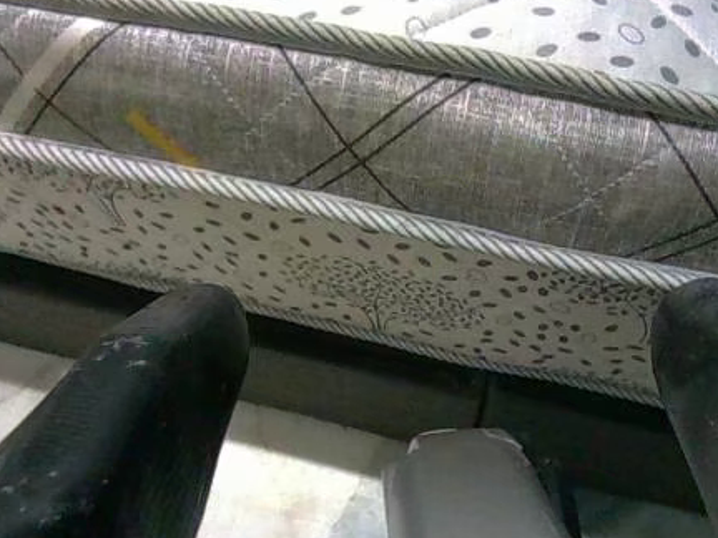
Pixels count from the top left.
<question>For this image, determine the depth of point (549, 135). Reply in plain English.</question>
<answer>In this image, the depth of point (549, 135) is roughly 23.8 cm.</answer>
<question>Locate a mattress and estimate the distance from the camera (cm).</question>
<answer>(424, 150), 25.7 cm</answer>
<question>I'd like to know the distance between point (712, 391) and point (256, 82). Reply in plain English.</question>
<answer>The direct distance between point (712, 391) and point (256, 82) works out to 22.1 cm.</answer>
